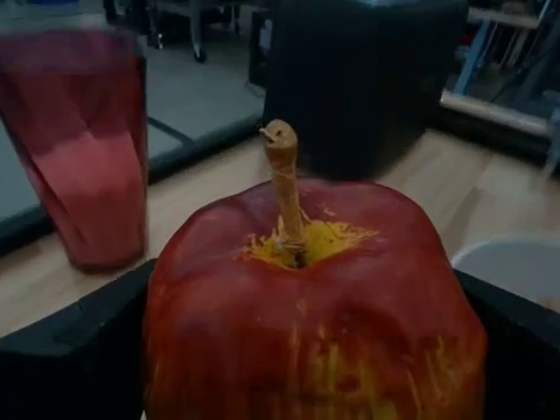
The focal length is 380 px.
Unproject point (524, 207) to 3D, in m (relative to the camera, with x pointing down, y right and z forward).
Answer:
(-0.003, 0.267, 0.418)

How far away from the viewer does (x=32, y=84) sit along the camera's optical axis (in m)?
0.182

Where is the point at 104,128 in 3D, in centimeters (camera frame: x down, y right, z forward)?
(-4.6, -10.0, 21.1)

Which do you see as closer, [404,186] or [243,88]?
[404,186]

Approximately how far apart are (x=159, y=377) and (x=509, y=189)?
0.482m

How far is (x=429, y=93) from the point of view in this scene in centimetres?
47.3

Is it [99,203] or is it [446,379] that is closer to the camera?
[446,379]

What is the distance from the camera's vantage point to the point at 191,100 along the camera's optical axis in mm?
2736

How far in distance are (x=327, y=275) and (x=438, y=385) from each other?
0.081 ft

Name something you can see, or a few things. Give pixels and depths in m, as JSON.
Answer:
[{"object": "apple", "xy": [307, 315], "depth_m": 0.060}]

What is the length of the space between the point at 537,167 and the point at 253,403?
22.24 inches

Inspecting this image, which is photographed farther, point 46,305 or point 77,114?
point 46,305

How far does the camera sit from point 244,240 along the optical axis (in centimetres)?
7.8

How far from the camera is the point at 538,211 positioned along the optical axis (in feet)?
1.361

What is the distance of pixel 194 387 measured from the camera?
60mm

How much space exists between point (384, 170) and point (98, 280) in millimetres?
328

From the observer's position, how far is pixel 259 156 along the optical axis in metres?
0.446

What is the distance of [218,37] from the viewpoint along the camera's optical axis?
411.1 cm
